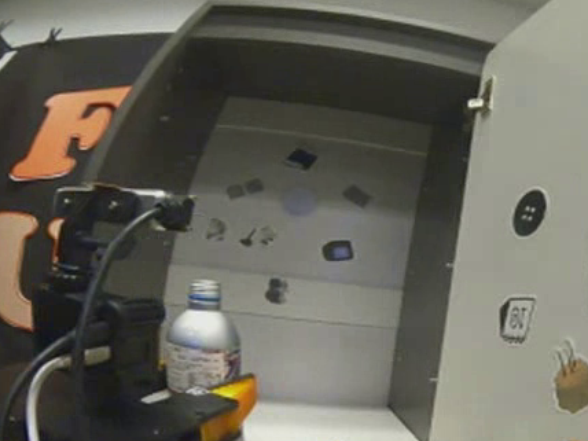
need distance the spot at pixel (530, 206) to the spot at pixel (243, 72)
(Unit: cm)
approximately 53 cm
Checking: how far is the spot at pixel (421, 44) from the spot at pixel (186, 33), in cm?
approximately 31 cm
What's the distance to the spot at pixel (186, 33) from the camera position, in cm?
approximately 52 cm
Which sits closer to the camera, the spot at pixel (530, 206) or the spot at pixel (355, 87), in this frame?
the spot at pixel (530, 206)
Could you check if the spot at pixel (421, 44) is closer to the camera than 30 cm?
no
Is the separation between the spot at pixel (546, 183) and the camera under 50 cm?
yes
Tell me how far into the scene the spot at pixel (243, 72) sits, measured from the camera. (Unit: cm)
approximately 67 cm
